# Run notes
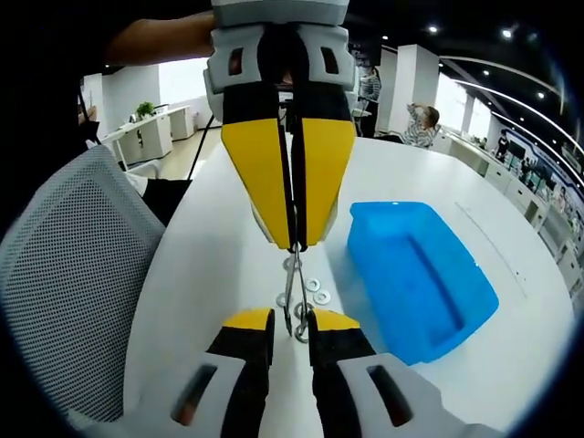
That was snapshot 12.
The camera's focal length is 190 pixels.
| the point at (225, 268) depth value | 18.7 centimetres |
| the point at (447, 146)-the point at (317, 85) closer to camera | the point at (317, 85) |
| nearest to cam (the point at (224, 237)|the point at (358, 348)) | the point at (358, 348) |
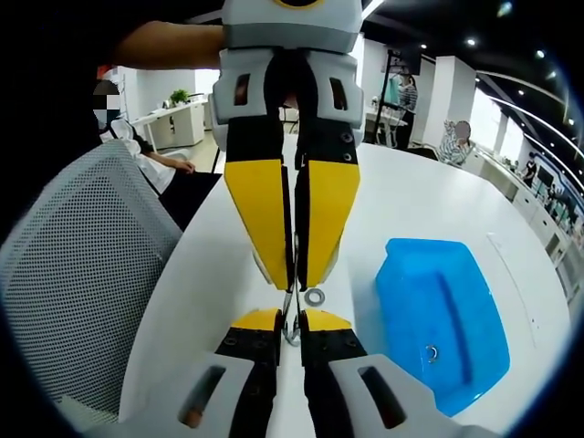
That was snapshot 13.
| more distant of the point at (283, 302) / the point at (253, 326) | the point at (283, 302) |
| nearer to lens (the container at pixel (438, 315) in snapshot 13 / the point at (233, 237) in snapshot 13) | the container at pixel (438, 315) in snapshot 13 |
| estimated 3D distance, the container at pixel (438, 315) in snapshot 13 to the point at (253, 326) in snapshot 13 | 19.5 centimetres |
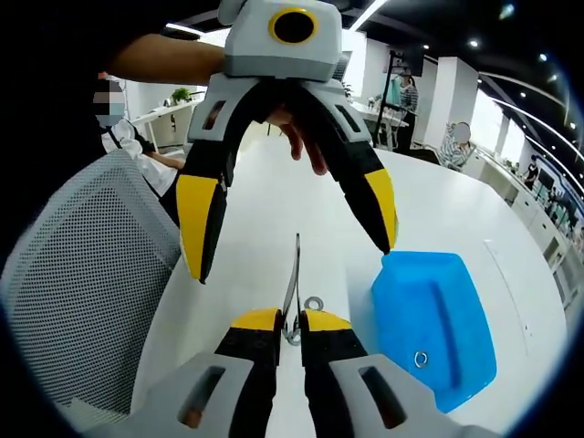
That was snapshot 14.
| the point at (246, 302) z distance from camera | 18.0 centimetres |
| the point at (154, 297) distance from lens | 18.2 centimetres |
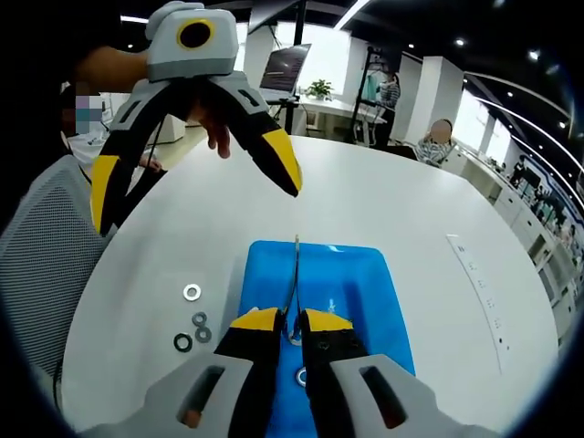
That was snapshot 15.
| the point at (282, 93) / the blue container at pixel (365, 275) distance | 73.2 centimetres |
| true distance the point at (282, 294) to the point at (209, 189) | 22.7 centimetres |
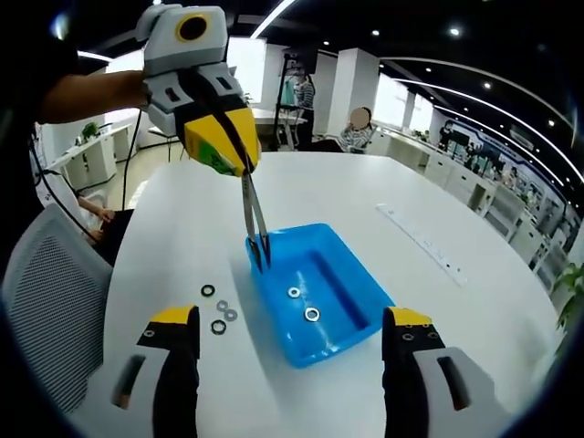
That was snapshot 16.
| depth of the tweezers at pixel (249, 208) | 13.0 centimetres |
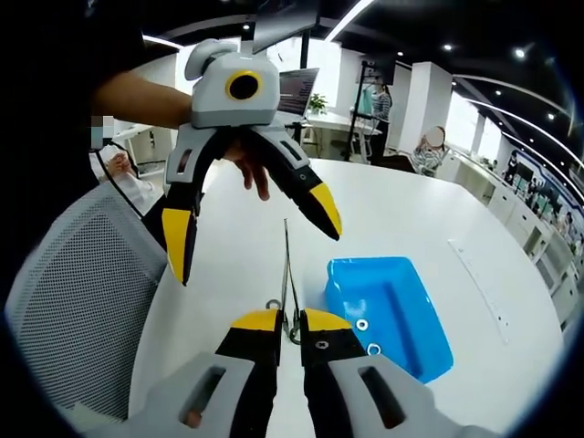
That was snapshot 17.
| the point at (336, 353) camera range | 6.3 centimetres |
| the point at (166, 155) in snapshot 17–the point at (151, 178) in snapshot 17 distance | 248.5 centimetres |
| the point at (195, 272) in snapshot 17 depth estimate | 24.7 centimetres |
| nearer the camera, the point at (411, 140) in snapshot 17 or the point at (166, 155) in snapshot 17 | the point at (166, 155) in snapshot 17 |
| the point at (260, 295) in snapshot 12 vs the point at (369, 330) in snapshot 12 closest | the point at (369, 330) in snapshot 12 |
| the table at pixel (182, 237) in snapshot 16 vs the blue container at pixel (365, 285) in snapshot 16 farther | the table |
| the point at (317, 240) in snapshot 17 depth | 32.8 centimetres |
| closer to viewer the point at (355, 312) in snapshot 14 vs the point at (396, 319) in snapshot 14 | the point at (396, 319) in snapshot 14 |
